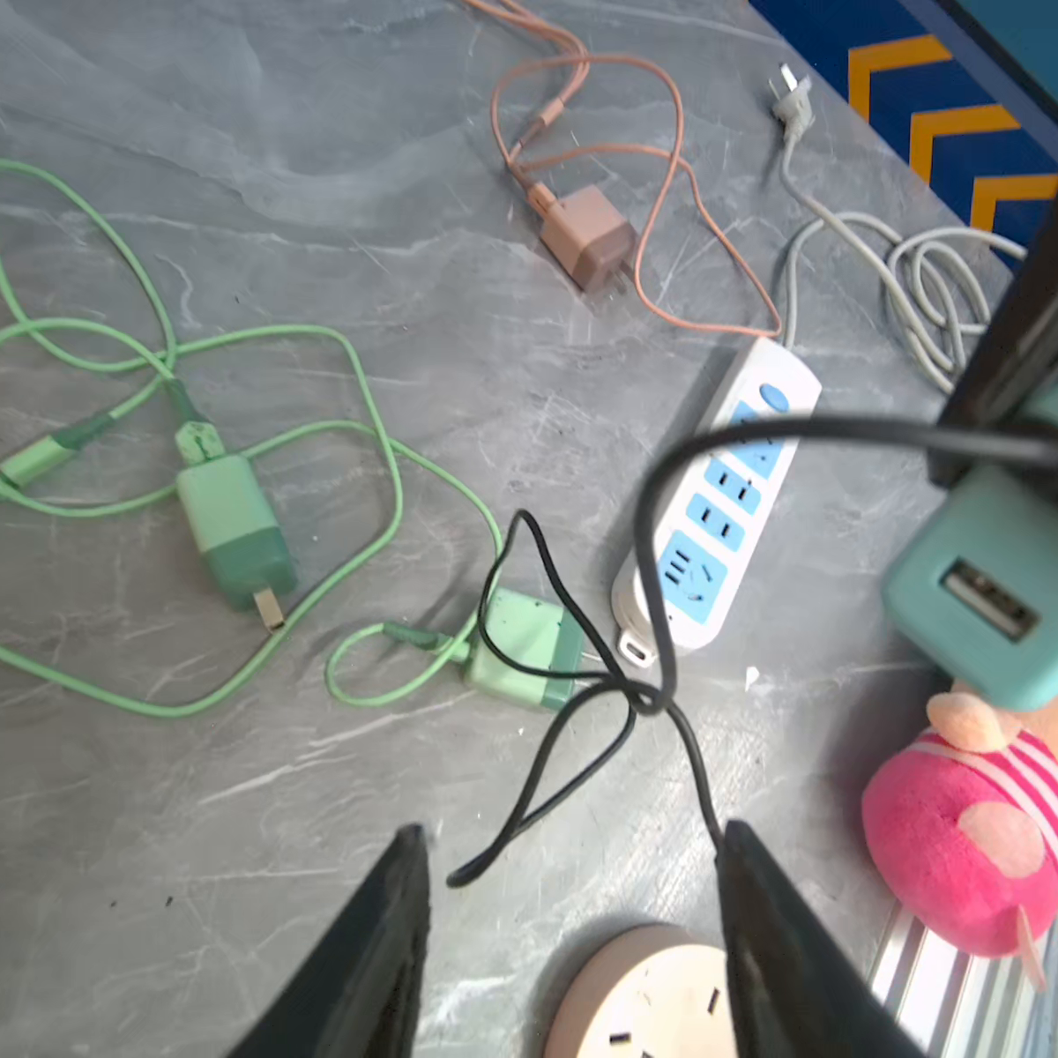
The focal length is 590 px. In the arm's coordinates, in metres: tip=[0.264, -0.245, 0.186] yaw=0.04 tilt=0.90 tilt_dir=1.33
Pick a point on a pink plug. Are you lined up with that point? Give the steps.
Pink plug: at (585, 239)
Spot straight below the gripper: (445, 805)
Gap right in the picture: about 0.053 m
Gap up in the picture: about 0.276 m
Picture right, in the arm's axes = (cos(yaw), sin(yaw)) = (cos(0.04), sin(0.04)) = (0.999, 0.040)
Picture up, in the arm's axes = (-sin(yaw), cos(yaw)) = (-0.040, 0.999)
Move = gap right * picture right + gap up * picture up = 0.053 * (0.999, 0.040) + 0.276 * (-0.040, 0.999) = (0.042, 0.278) m
Goal = tip + move = (0.264, -0.245) + (0.042, 0.278) = (0.306, 0.033) m
Distance to move = sqrt(0.042^2 + 0.278^2) = 0.281 m
Lined up (within 0.02 m)? 0.281 >= 0.02, so no
